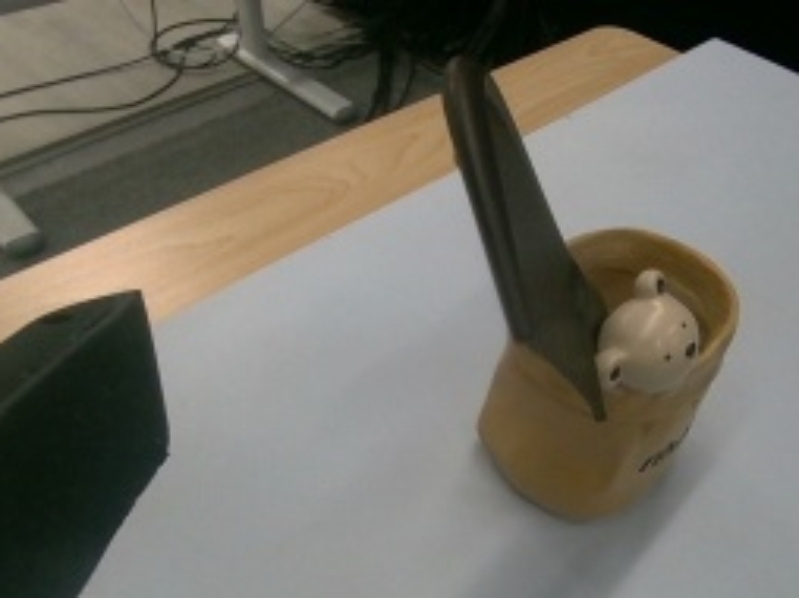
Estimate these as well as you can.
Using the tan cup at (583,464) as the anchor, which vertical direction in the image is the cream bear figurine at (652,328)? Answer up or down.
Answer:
up
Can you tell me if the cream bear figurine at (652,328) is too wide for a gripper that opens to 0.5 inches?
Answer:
yep
